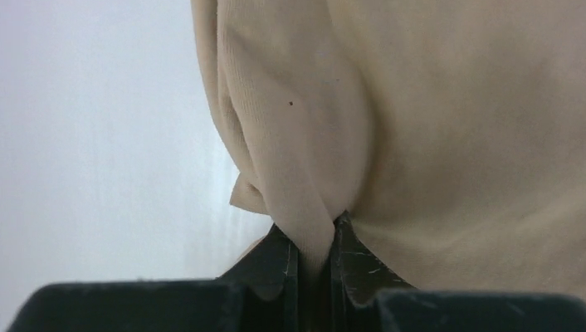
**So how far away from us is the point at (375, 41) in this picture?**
11.9 centimeters.

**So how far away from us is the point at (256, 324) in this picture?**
4.5 centimeters.

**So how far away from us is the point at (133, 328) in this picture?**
3.2 centimeters.

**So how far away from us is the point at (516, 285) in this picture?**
12.4 centimeters.

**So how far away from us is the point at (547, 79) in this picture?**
10.8 centimeters.

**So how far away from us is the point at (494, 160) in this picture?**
11.6 centimeters.

